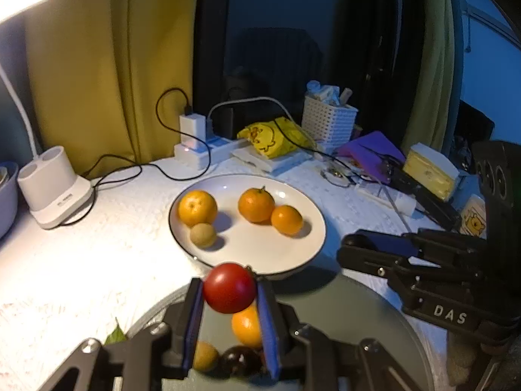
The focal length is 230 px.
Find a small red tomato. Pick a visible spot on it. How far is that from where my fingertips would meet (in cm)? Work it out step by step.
Where the fingertips would meet: pixel (227, 288), depth: about 13.1 cm
Small red tomato: pixel (230, 290), depth: about 11.0 cm
Forward = object depth - fingertip depth = 11.0 - 13.1 = -2.1 cm
Right of the fingertips: about 0.2 cm
Down from the fingertips: about -0.5 cm
Straight-line distance = sqrt(forward^2 + right^2 + down^2) = sqrt((-2.1)^2 + 0.2^2 + (-0.5)^2) = 2.2 cm
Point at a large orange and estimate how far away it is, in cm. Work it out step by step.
Location: (197, 207)
Edges: (177, 211), (216, 204)
Apparent span = sqrt((216 - 177)^2 + (211 - 204)^2) = 40 px
Physical span: about 4.3 cm
Depth = focal length * physical span / apparent span = 230 * 4.3 / 40 = 24.7 cm
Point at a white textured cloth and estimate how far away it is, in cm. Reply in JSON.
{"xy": [57, 288], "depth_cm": 19.0}
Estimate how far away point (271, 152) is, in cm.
37.3
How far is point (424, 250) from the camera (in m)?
0.137
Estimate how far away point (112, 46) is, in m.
0.209
